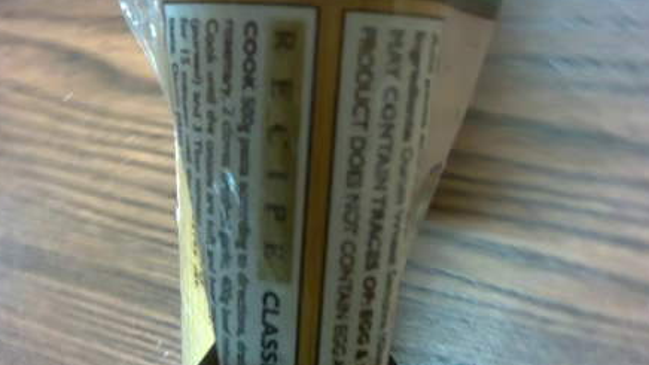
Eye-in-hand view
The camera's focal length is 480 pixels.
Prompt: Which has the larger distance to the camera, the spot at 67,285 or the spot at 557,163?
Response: That's the spot at 67,285.

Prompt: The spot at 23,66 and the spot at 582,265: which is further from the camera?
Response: The spot at 23,66, it's more distant.

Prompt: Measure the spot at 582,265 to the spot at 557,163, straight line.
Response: It's about 25 millimeters.

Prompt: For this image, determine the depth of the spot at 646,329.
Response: I'd say 114 millimeters.

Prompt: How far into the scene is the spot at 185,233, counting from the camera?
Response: I'd say 134 millimeters.

